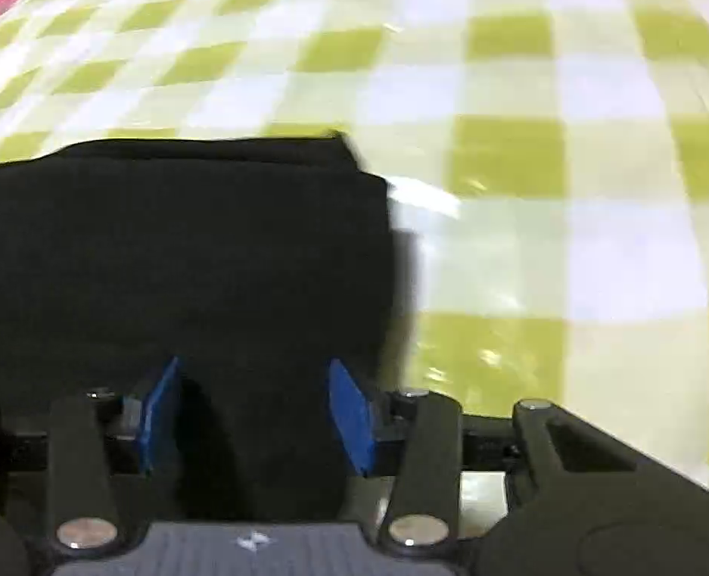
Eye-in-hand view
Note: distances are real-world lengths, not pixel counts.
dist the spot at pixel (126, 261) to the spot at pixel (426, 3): 26.1 centimetres
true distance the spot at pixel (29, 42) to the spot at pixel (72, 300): 44.3 centimetres
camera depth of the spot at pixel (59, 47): 44.9 centimetres
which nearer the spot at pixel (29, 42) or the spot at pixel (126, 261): the spot at pixel (126, 261)
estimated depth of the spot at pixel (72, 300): 19.2 centimetres
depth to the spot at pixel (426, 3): 34.0 centimetres
